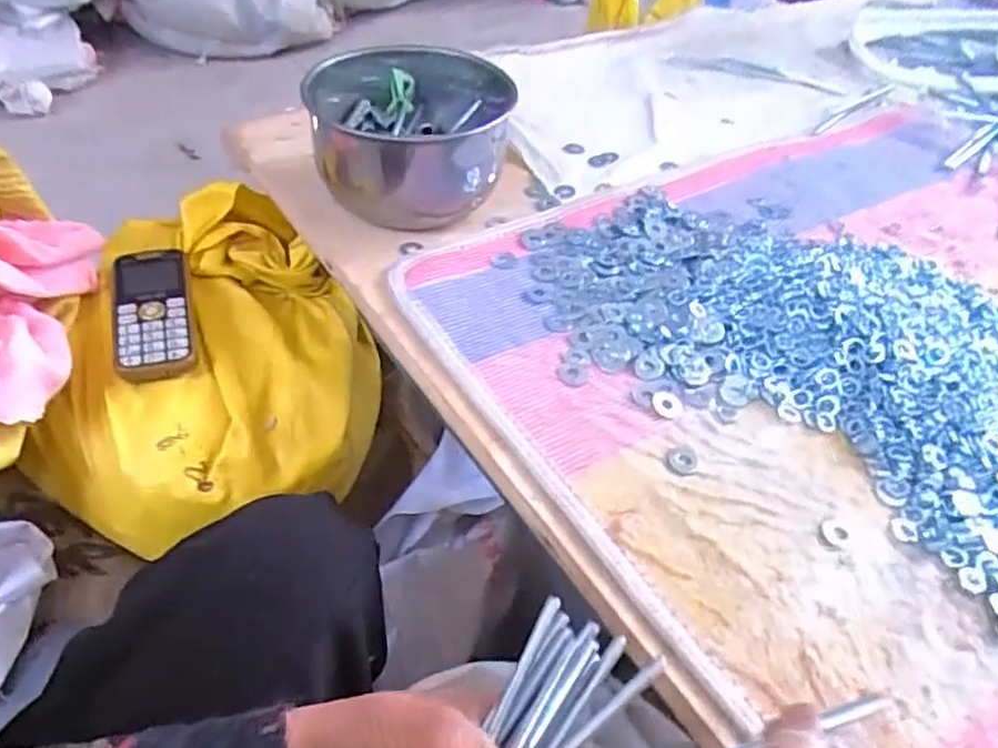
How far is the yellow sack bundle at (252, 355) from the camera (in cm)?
57.1
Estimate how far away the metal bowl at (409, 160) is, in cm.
59.5
